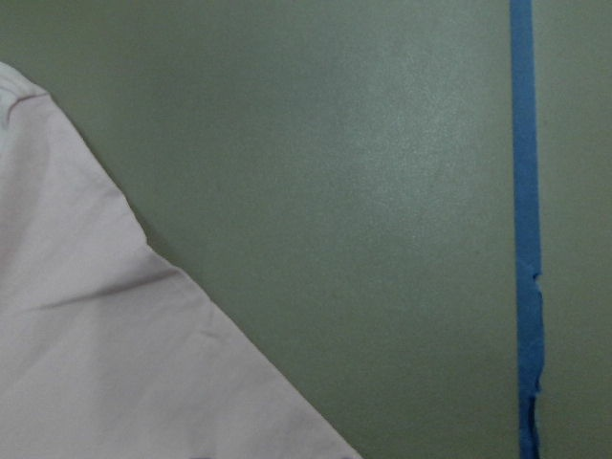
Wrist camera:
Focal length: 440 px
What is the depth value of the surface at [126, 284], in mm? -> It's about 177 mm away.
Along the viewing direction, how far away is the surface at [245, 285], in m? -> Around 0.175 m.
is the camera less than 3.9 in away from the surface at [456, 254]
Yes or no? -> No.
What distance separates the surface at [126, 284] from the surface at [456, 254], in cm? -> Straight line: 13.2 cm.
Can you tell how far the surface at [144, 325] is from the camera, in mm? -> Roughly 172 mm.
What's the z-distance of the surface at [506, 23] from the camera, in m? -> It's 0.203 m away.
